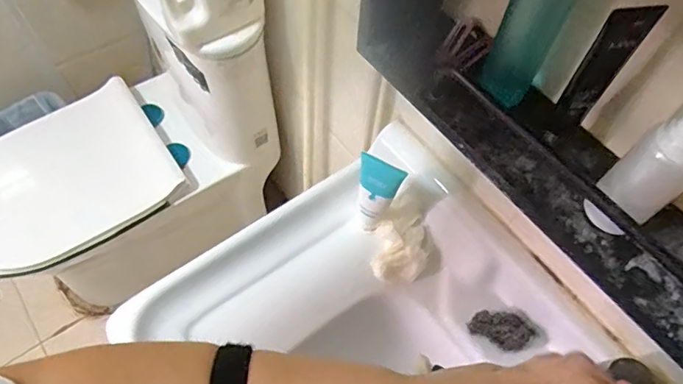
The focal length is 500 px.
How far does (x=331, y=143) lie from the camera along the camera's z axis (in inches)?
40.50

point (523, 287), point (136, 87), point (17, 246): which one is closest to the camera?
point (523, 287)

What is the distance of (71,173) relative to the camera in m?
1.143

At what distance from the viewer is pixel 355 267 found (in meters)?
0.704

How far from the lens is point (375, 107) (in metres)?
0.734

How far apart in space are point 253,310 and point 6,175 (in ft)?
2.739

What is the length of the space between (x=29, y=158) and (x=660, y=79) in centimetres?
125.5

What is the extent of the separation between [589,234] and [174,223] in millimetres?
1091

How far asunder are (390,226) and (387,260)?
0.168ft

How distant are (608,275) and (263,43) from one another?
73.4 cm

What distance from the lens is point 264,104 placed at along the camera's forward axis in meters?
1.072

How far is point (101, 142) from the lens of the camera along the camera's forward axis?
117.3 centimetres

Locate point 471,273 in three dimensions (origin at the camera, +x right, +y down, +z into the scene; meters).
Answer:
(0.177, 0.111, 0.680)

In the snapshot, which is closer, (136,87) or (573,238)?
(573,238)

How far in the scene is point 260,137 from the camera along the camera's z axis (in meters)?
1.122

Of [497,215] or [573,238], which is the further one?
[497,215]

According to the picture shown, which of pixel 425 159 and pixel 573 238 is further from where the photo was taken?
pixel 425 159

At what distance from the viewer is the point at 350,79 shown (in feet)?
2.953

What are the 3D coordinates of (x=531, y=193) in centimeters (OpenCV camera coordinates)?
(15.8, 0.1, 41.4)

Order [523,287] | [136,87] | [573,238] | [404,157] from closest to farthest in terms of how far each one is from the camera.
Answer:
[573,238] < [523,287] < [404,157] < [136,87]

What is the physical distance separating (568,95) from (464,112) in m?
0.096

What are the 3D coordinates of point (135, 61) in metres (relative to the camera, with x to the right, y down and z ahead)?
(-0.686, -0.434, 1.656)

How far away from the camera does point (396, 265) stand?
69.1cm
